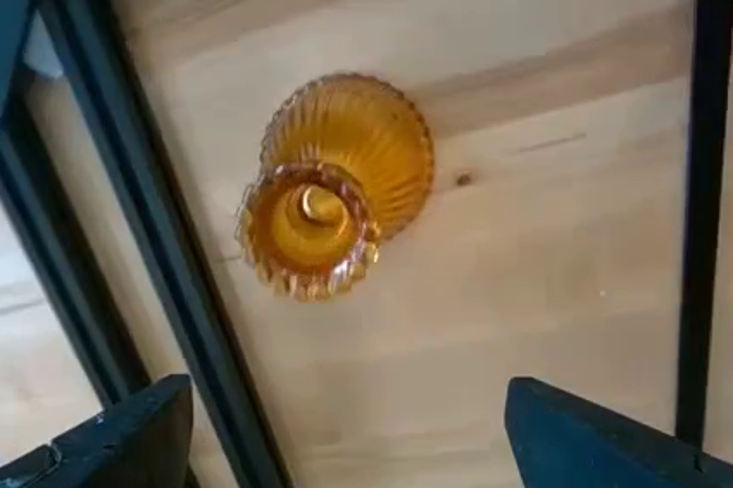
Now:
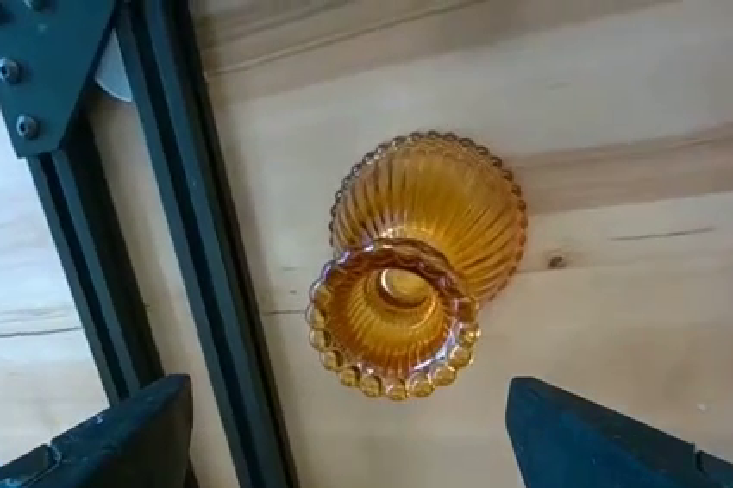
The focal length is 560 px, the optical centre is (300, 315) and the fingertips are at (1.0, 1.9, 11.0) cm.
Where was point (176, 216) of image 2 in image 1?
[119, 180]
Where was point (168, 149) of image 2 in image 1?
[102, 117]
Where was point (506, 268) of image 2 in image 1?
[417, 188]
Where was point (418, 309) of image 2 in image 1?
[336, 226]
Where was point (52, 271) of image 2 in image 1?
[10, 250]
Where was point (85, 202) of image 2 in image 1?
[33, 178]
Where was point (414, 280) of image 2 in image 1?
[330, 200]
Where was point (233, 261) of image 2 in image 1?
[179, 218]
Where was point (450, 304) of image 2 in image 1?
[352, 209]
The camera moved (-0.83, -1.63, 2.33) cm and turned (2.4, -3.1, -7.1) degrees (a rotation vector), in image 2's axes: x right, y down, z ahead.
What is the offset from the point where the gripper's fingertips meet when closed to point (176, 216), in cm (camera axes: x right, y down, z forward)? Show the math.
Match in image 1: (119, 180)
Lens distortion: small
Corrected for the turn = (119, 180) rotated by (-2.4, 3.1, 7.1) degrees = (170, 187)
Parallax in y = 187 − 216 = -29 px
Pixels from centre = 187 − 315 = -128 px
Depth = (focal length × move down − pixels from centre × move ahead) ÷ parallax = (560 × (-1.63) − (-128) × 2.33) ÷ (-29) = (-912.8 − (-298.24)) ÷ (-29) = -614.56 ÷ (-29) = 21.2 cm
Right of the camera = (x − centre x) × depth ÷ focal length = (176 − 300) × 21.2 ÷ 560 = -4.7 cm
Down from the camera = (y − centre y) × depth ÷ focal length = (216 − 315) × 21.2 ÷ 560 = -3.7 cm
Offset = (right, down, depth) − fingertips = (-4.7, -3.7, 21.2) − (1.0, 1.9, 11.0) = (-5.7, -5.6, 10.2) cm
Between the fingers? no
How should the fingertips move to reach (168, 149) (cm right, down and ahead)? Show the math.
Match in image 1: (102, 117)
Lens distortion: small
Corrected for the turn = (102, 117) rotated by (-2.4, 3.1, 7.1) degrees = (162, 126)
Parallax in y = 126 − 149 = -23 px
Pixels from centre = 126 − 315 = -189 px
Depth = (focal length × move down − pixels from centre × move ahead) ÷ parallax = (560 × (-1.63) − (-189) × 2.33) ÷ (-23) = (-912.8 − (-440.37)) ÷ (-23) = -472.43 ÷ (-23) = 20.5 cm
Right of the camera = (x − centre x) × depth ÷ focal length = (168 − 300) × 20.5 ÷ 560 = -4.8 cm
Down from the camera = (y − centre y) × depth ÷ focal length = (149 − 315) × 20.5 ÷ 560 = -6.1 cm
Offset = (right, down, depth) − fingertips = (-4.8, -6.1, 20.5) − (1.0, 1.9, 11.0) = (-5.8, -8.0, 9.5) cm
Between the fingers? no
